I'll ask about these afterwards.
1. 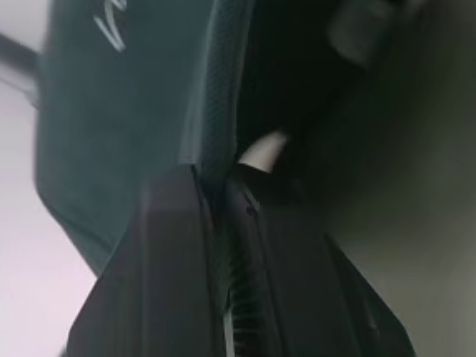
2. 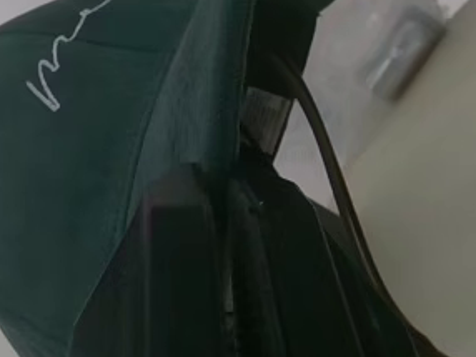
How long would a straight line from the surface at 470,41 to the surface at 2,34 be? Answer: As the crow flies, the surface at 470,41 to the surface at 2,34 is 0.611 meters.
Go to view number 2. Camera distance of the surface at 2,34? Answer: The distance from the camera to the surface at 2,34 is 0.216 meters.
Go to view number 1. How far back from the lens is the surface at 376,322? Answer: As far as I can tell, the surface at 376,322 is 0.071 meters from the camera.
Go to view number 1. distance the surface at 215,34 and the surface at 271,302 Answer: The estimated distance from the surface at 271,302 to the surface at 215,34 is 0.042 meters.
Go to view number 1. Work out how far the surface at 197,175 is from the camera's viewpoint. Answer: The estimated depth of the surface at 197,175 from the camera is 0.091 meters.
